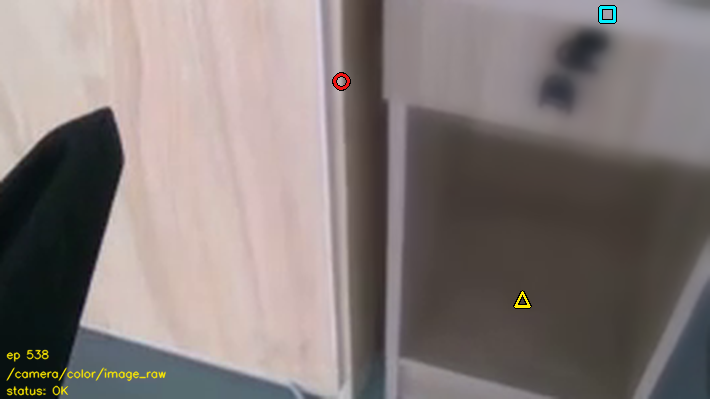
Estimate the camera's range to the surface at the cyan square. The distance between the lens and the surface at the cyan square is 21.4 in.
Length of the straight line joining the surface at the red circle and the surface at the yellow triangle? From the surface at the red circle to the surface at the yellow triangle it is 18.7 in.
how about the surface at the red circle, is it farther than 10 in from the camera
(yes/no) Yes
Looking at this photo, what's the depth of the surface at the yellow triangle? The distance between the camera and the surface at the yellow triangle comes out to 40.6 in.
